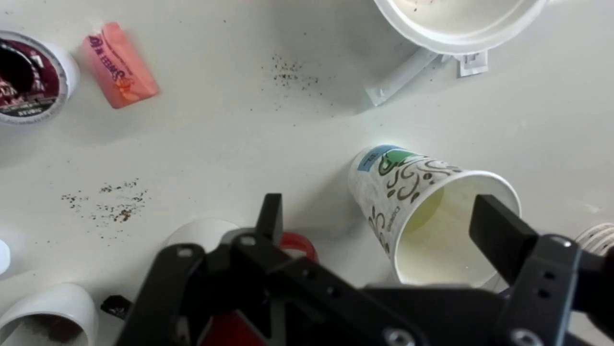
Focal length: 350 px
At what distance from the camera does the big paper cup seen at (397, 192) appear? (Unit: mm) No need to be exact.

226

From the camera, how far is the counter seen at (216, 144)? (Unit: mm) No need to be exact.

269

Compute the depth of the surface at (173, 97) in camera coordinates. (Unit: mm) No need to be exact.

250

please estimate depth for the surface at (531, 122)
(Unit: mm) No need to be exact.

337

